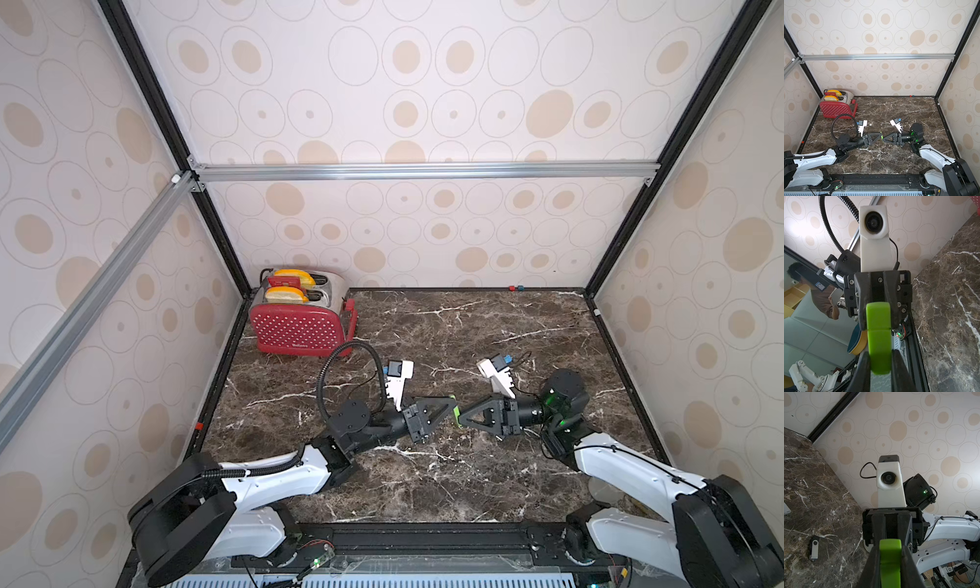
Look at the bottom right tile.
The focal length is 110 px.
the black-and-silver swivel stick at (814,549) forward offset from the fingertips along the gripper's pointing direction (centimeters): 12.8
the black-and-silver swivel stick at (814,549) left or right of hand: left
